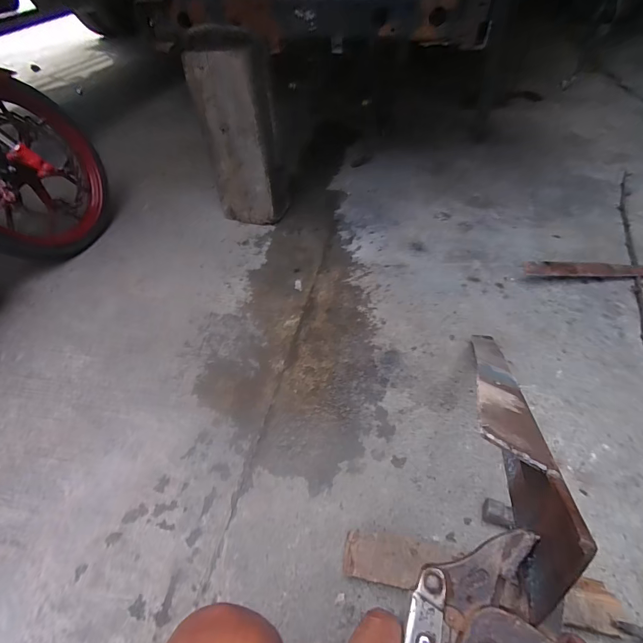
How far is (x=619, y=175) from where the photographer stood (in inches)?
53.65

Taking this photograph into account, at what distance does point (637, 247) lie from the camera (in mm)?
1082

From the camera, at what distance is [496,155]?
63.95 inches

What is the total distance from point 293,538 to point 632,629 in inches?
19.63

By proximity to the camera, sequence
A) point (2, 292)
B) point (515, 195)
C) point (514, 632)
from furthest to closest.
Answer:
point (515, 195)
point (2, 292)
point (514, 632)

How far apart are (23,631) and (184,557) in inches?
9.56

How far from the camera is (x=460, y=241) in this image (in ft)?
3.798

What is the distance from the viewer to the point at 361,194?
1.425 m

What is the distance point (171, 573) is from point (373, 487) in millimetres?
376

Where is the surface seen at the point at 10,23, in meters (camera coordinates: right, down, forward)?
(-1.488, -1.422, 1.701)

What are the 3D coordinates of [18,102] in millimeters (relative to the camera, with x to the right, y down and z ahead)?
(-918, -664, 1080)

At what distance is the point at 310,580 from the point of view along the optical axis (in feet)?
1.923

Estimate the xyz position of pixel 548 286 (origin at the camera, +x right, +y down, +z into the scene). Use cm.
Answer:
(64.1, -9.9, 100.4)

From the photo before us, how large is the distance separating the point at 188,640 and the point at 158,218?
1385 millimetres

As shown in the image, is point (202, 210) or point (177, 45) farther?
point (202, 210)

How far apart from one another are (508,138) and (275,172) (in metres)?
1.224

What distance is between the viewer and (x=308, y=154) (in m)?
1.653

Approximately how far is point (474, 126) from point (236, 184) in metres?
1.309

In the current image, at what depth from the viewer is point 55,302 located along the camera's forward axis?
1079 millimetres

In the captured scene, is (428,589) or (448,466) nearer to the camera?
(428,589)

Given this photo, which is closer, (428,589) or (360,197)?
(428,589)

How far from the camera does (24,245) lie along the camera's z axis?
1.084 m

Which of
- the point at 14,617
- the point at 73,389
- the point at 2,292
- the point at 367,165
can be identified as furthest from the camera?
the point at 367,165
